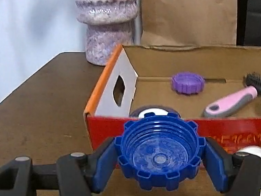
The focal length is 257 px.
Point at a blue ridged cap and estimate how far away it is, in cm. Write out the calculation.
Pixel: (160, 153)
Endpoints: (117, 152), (203, 152)
Size in the image = 203 − 117 = 86 px
Real size ≈ 4.7 cm
Depth = focal length × real size / size in the image = 257 × 4.7 / 86 = 14.0 cm
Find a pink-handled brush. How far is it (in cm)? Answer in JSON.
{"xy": [234, 102], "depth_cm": 36.3}
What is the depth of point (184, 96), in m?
0.422
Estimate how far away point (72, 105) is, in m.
0.393
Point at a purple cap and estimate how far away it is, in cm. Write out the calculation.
Pixel: (186, 83)
Endpoints: (171, 83), (204, 83)
Size in the image = 204 − 171 = 33 px
Real size ≈ 5.6 cm
Depth = focal length × real size / size in the image = 257 × 5.6 / 33 = 43.6 cm
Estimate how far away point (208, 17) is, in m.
0.508
